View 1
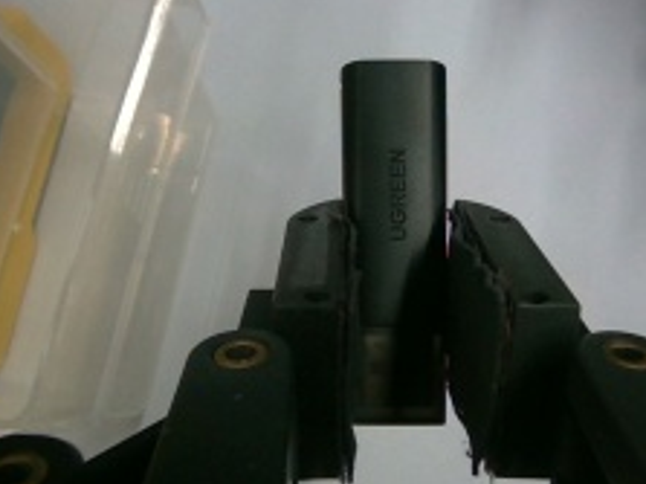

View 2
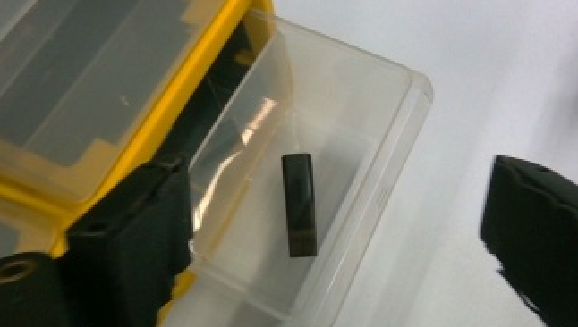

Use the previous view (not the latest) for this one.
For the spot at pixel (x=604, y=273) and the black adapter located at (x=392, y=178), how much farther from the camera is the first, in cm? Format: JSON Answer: {"estimate_cm": 14.1}
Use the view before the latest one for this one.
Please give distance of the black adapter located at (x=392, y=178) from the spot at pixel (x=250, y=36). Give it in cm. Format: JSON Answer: {"estimate_cm": 20.1}
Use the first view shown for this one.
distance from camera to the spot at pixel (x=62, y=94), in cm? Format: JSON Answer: {"estimate_cm": 25.6}
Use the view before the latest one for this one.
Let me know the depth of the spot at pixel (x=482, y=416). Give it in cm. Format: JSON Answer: {"estimate_cm": 7.9}
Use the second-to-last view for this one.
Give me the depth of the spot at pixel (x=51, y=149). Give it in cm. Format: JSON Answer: {"estimate_cm": 25.8}
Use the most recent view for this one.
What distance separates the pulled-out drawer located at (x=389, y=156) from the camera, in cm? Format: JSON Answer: {"estimate_cm": 15.5}
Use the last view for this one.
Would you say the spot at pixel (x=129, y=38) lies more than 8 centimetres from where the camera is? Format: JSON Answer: {"estimate": true}
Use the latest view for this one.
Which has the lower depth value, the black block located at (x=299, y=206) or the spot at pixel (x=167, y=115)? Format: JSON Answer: {"estimate": "spot at pixel (x=167, y=115)"}
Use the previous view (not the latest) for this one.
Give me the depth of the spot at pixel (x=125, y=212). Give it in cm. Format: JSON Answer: {"estimate_cm": 15.6}
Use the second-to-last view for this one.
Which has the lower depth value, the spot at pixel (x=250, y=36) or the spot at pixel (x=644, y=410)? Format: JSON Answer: {"estimate": "spot at pixel (x=644, y=410)"}
